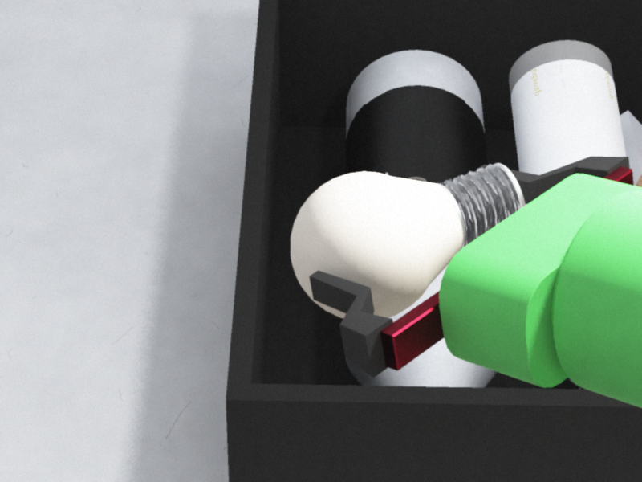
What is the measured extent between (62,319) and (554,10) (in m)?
0.377

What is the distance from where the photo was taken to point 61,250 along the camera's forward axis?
3.606 ft

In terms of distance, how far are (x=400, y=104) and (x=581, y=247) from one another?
0.546 m

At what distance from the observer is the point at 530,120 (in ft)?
3.223

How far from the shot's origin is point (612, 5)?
1.135m

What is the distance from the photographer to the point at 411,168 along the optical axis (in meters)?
1.011

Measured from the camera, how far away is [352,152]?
1.067m

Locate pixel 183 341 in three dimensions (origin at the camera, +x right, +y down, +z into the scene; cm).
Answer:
(-8.2, 5.9, 103.4)

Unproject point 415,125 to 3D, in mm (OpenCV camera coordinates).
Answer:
(57, -69, 1044)

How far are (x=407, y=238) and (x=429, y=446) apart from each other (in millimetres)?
280

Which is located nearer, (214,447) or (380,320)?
(380,320)

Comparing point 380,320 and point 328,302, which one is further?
point 328,302

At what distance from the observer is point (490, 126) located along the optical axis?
3.928 feet

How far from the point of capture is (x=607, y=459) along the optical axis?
2.776 feet

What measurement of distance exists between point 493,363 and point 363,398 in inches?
11.38

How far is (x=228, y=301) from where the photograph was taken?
1.062 m

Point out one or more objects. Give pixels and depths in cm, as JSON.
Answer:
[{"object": "bulb", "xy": [396, 230], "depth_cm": 58.1}]

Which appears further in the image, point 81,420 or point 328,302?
point 81,420
